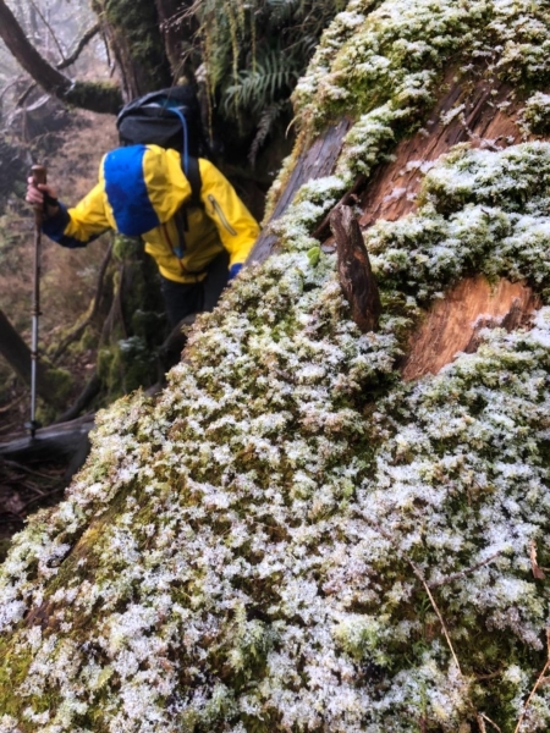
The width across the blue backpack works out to 1.1 feet.
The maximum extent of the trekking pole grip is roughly 0.8 feet.
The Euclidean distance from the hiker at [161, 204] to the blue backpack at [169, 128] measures 1.0 feet.
